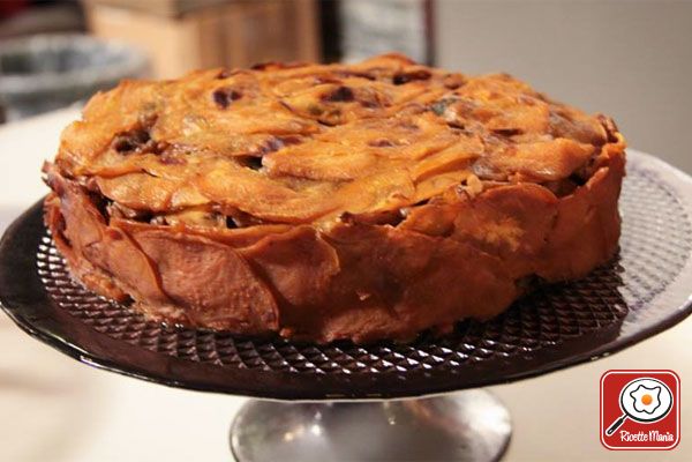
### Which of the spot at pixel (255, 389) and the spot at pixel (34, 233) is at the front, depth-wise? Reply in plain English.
Looks like the spot at pixel (255, 389).

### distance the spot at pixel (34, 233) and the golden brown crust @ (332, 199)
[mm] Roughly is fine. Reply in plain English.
Best guess: 168mm.

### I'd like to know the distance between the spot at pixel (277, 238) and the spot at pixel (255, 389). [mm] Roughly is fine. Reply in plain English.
Close to 63mm.

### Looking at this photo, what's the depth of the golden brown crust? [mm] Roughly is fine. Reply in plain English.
597mm or so.

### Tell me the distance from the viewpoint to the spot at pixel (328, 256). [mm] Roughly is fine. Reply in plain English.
I'd say 588mm.

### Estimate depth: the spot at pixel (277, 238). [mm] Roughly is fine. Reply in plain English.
Somewhere near 587mm.

